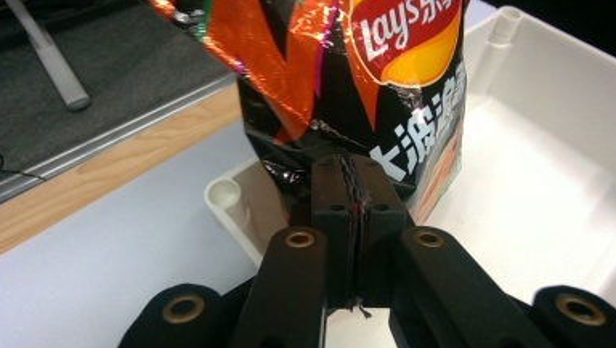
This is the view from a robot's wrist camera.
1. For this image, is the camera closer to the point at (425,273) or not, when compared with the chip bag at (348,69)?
Yes
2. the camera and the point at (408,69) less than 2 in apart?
No
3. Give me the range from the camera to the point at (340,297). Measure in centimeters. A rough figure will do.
9 cm
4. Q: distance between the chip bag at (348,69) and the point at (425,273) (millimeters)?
68 mm
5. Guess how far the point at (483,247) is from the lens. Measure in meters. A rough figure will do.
0.25 m
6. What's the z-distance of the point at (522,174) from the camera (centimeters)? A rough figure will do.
29 cm
